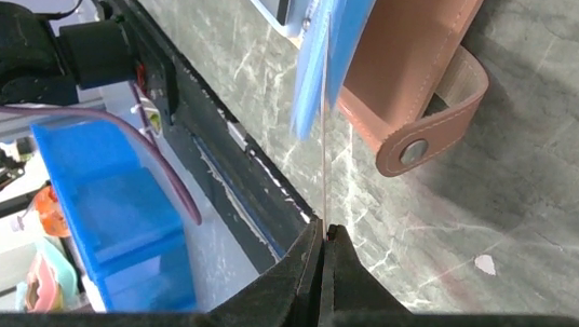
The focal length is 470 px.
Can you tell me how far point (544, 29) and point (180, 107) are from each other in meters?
0.372

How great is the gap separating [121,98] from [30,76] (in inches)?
8.57

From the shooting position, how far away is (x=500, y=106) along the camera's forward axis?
0.146 m

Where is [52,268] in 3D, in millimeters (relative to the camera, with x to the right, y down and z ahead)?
(-1318, 590, 2774)

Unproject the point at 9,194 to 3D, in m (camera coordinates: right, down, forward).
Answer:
(-0.778, 0.089, 1.401)

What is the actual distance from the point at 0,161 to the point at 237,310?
1519 mm

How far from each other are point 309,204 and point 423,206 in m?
0.103

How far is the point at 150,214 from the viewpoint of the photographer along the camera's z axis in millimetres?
609

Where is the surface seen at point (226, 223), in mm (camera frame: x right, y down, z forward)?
(-56, 55, 435)

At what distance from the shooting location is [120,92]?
0.644 meters

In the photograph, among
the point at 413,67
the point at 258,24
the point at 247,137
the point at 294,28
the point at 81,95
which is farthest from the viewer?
the point at 81,95

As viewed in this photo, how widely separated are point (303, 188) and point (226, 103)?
0.106m

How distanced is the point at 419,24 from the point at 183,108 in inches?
12.90

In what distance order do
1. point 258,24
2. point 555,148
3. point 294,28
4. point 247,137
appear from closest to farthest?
point 555,148, point 294,28, point 258,24, point 247,137

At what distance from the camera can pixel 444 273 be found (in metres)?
0.196

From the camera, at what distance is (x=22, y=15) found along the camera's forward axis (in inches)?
17.43

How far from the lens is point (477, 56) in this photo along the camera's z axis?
0.149m

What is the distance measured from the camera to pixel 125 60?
19.14 inches

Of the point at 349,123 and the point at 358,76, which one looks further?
the point at 349,123

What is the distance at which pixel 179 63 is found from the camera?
421mm

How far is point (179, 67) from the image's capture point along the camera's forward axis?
0.423 metres

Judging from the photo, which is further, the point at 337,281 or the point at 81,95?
the point at 81,95

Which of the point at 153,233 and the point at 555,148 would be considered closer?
the point at 555,148
